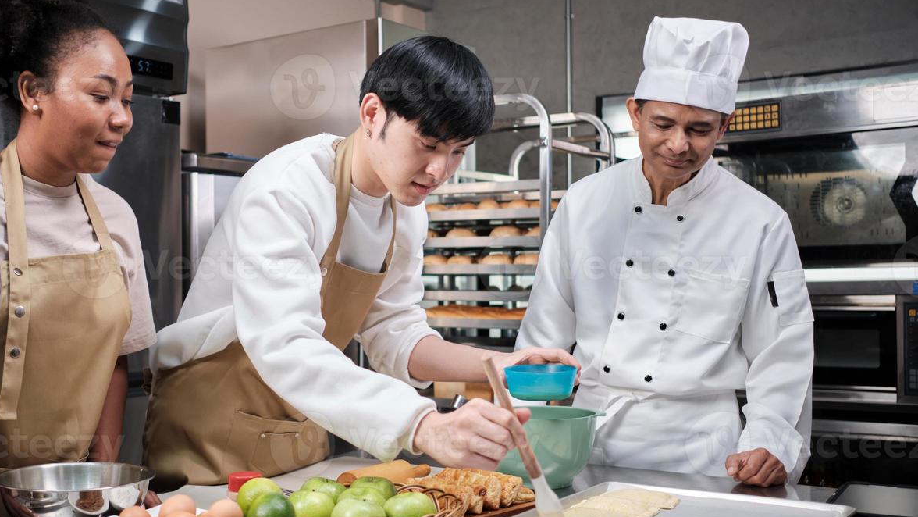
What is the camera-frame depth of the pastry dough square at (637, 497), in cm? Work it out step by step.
Edge pixels: (615, 489), (678, 504)
Real size across the view ≈ 10.9 cm
Apparent size = √((678 - 615)² + (504 - 489)²) = 65 px
Focal length ≈ 940 px
Distance = focal length · real size / apparent size = 940 · 10.9 / 65 = 157.6 cm
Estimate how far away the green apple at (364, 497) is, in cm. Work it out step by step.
Edge pixels: (340, 494), (385, 501)
Real size across the view ≈ 6.6 cm
Apparent size = √((385 - 340)² + (501 - 494)²) = 46 px
Distance = focal length · real size / apparent size = 940 · 6.6 / 46 = 134.9 cm
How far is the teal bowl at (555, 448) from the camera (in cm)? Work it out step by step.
Edge pixels: (569, 406), (529, 486)
Real size across the view ≈ 16.0 cm
Apparent size = √((569 - 529)² + (486 - 406)²) = 89 px
Distance = focal length · real size / apparent size = 940 · 16.0 / 89 = 169.0 cm
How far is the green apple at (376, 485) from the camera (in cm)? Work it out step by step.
Edge pixels: (354, 480), (395, 495)
Real size across the view ≈ 6.5 cm
Apparent size = √((395 - 354)² + (495 - 480)²) = 44 px
Distance = focal length · real size / apparent size = 940 · 6.5 / 44 = 138.9 cm
